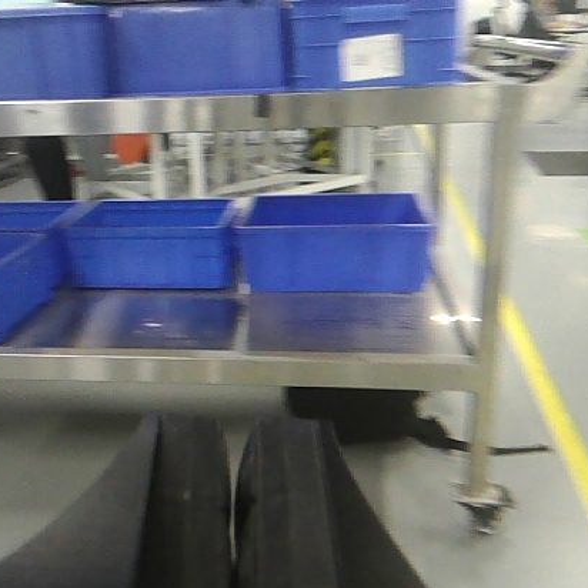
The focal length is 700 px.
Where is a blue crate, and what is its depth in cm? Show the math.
Position in the image: (306, 243)
Opposite edges: (239, 242), (428, 242)
Span in pixels = 428 − 239 = 189 px
Physical span ≈ 39.1 cm
Distance from the camera = focal length × physical span ÷ span in pixels = 700 × 39.1 ÷ 189 = 144.8 cm
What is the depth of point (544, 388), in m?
2.144
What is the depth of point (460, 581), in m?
1.454
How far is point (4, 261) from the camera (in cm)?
143.9
